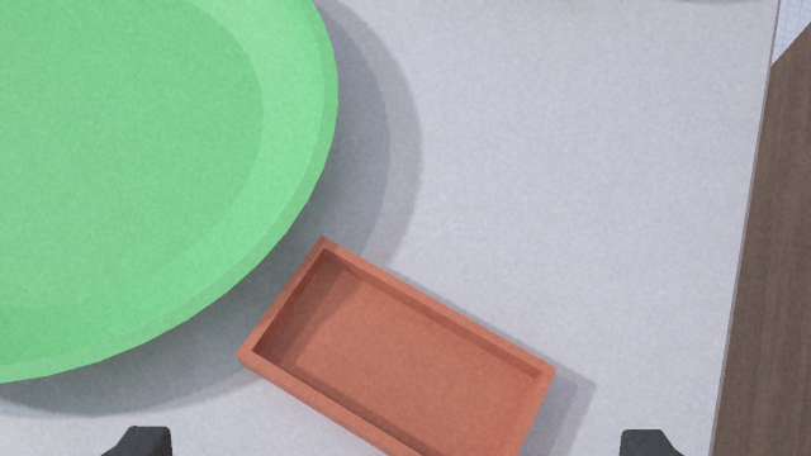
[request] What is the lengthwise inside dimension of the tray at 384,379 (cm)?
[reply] 6.5 cm
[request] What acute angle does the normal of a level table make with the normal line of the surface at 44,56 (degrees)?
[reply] 0 deg
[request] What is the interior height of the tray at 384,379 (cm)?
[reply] 0.8 cm
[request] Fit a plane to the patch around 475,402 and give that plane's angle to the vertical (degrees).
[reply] 90 deg
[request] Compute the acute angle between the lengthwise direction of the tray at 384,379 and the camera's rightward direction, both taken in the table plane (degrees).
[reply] 30 deg
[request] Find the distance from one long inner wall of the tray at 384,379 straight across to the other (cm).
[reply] 3.3 cm
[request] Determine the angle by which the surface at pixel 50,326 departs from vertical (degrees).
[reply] 59 deg
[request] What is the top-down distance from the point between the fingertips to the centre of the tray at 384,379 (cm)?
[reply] 2.4 cm
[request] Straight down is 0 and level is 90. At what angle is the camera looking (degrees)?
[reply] 26 deg
